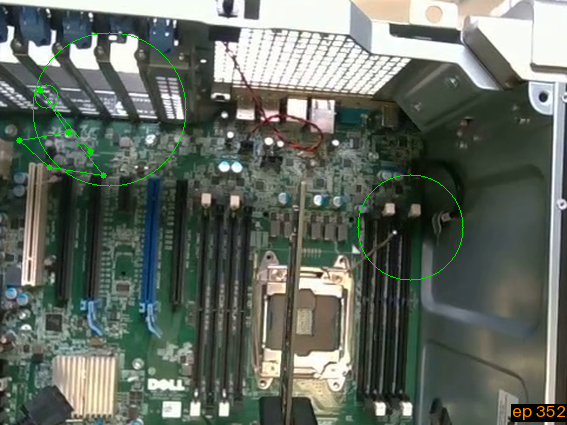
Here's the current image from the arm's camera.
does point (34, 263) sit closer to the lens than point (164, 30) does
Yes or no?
no
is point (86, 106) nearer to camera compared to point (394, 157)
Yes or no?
yes
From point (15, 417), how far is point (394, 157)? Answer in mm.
about 344 millimetres
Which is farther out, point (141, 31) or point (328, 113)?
point (328, 113)
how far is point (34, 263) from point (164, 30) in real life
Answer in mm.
about 188 millimetres
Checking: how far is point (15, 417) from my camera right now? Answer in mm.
about 311 millimetres
